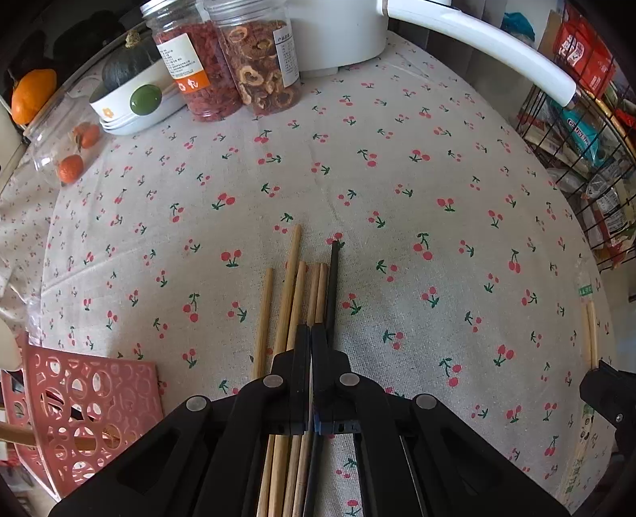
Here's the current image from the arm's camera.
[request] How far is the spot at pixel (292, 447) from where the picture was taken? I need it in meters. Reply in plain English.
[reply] The depth is 0.105 m.
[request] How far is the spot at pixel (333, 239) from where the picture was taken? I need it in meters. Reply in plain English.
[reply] The depth is 0.150 m.
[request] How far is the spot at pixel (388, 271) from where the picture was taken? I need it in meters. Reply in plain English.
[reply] The depth is 0.141 m.
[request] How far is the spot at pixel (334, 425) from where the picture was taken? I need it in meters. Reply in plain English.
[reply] The depth is 0.061 m.
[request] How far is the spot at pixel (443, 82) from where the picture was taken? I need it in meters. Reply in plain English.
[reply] The depth is 0.211 m.
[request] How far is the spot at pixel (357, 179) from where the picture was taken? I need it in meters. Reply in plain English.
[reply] The depth is 0.164 m.
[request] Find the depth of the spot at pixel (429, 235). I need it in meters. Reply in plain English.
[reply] About 0.147 m.
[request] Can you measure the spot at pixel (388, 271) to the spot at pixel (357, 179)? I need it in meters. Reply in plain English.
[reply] About 0.068 m apart.
